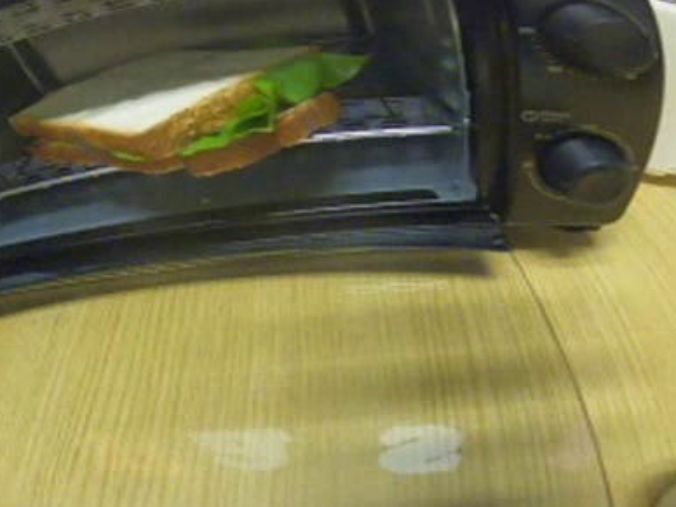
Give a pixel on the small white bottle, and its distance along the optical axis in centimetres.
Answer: no small white bottle in view
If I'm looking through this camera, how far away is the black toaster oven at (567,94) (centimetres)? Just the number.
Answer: 18.9
